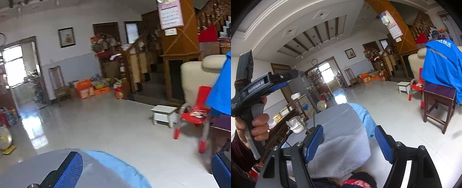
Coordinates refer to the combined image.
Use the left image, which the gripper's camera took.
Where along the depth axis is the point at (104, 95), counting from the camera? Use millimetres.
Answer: The camera is 4190 millimetres from the point at (104, 95).
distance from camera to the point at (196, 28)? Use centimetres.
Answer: Maybe 201.8 centimetres.
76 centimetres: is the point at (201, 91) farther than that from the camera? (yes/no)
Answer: Yes.
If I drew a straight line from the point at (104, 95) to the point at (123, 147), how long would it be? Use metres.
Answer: That's roughly 2.478 metres.
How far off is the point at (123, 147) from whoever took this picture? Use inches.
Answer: The point at (123, 147) sits about 71.0 inches away.
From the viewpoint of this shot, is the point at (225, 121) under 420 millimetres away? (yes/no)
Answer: No.
